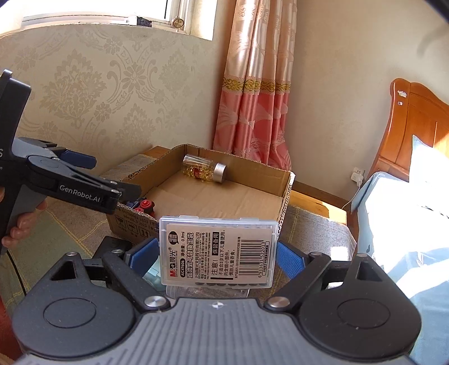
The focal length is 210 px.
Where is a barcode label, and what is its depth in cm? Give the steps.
Location: (217, 254)
Edge pixels: (165, 252), (272, 258)
Span in the image = sqrt((272 - 165)^2 + (258 - 252)^2) = 107 px
Actual span ≈ 6.7 cm
Distance from the camera = focal length * actual span / span in the image = 210 * 6.7 / 107 = 13.1 cm
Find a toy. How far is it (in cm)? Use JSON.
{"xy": [144, 205], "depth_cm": 31.9}
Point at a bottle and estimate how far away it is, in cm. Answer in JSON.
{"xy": [204, 168], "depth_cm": 43.3}
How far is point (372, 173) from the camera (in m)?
1.035
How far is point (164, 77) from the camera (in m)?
0.535
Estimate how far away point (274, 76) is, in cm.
85.6
